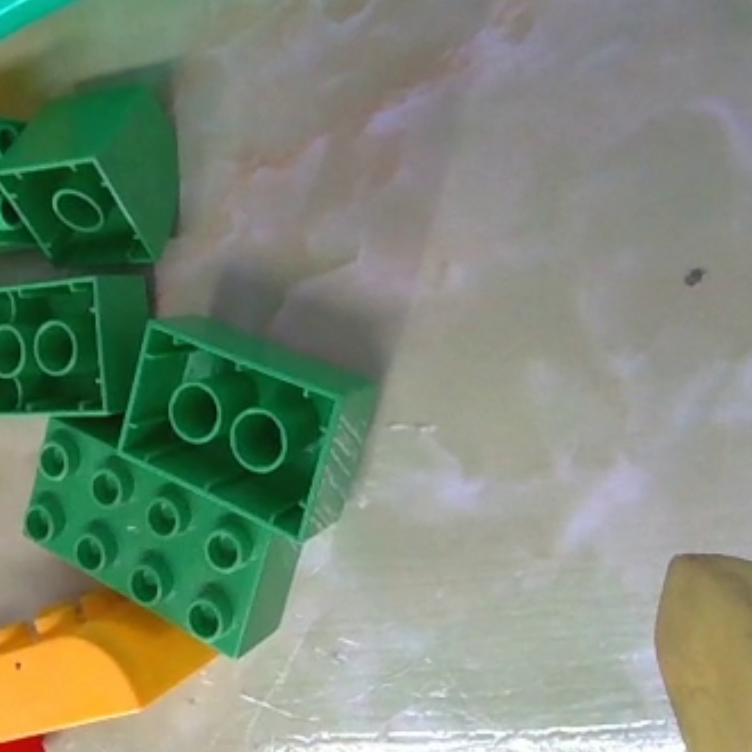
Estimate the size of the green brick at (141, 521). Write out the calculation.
Physical size ≈ 6.6 cm
Opposite edges: (39, 458), (283, 609)
Size in the image = √((283 - 39)² + (609 - 458)²) = 287 px
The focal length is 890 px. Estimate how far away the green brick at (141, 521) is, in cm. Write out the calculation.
Distance from the camera = focal length · physical size / size in the image = 890 · 6.6 / 287 = 20.5 cm
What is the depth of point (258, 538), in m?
0.184
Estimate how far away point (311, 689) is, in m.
0.200
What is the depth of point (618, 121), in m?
0.170
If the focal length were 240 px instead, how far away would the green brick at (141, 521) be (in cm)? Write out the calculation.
Distance from the camera = focal length · physical size / size in the image = 240 · 6.6 / 287 = 5.5 cm
